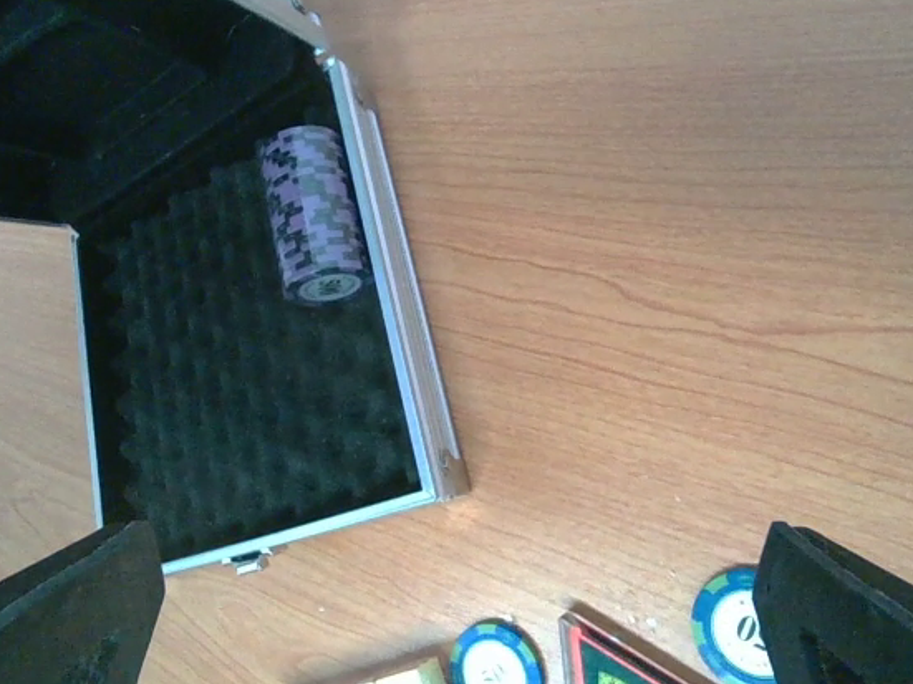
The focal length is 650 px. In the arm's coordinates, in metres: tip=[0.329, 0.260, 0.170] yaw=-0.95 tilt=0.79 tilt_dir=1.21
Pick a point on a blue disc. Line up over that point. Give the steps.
Blue disc: pixel (499, 679)
Where the gripper would land: (675, 497)
Gap right in the picture ~ -0.070 m
Gap up in the picture ~ -0.072 m
Picture right, in the arm's axes = (cos(yaw), sin(yaw)) = (cos(-0.95), sin(-0.95)) = (0.582, -0.813)
Picture up, in the arm's axes = (-sin(yaw), cos(yaw)) = (0.813, 0.582)
Move = gap right * picture right + gap up * picture up = -0.070 * (0.582, -0.813) + (-0.072) * (0.813, 0.582) = (-0.099, 0.015) m
Goal = tip + move = (0.329, 0.260) + (-0.099, 0.015) = (0.230, 0.275) m
Length of the move = sqrt((-0.099)**2 + 0.015**2) = 0.100 m
Lined up to begin with (within 0.02 m)? 0.100 >= 0.02, so no
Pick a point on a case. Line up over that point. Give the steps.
Case: pixel (105, 75)
Where the gripper would land: (675, 497)
Gap right in the picture ~ -0.231 m
Gap up in the picture ~ 0.187 m
Picture right, in the arm's axes = (cos(yaw), sin(yaw)) = (cos(-0.95), sin(-0.95)) = (0.582, -0.813)
Picture up, in the arm's axes = (-sin(yaw), cos(yaw)) = (0.813, 0.582)
Move = gap right * picture right + gap up * picture up = -0.231 * (0.582, -0.813) + 0.187 * (0.813, 0.582) = (0.018, 0.297) m
Goal = tip + move = (0.329, 0.260) + (0.018, 0.297) = (0.347, 0.557) m
Length of the move = sqrt(0.018**2 + 0.297**2) = 0.298 m
Lined up to begin with (within 0.02 m)? 0.298 >= 0.02, so no
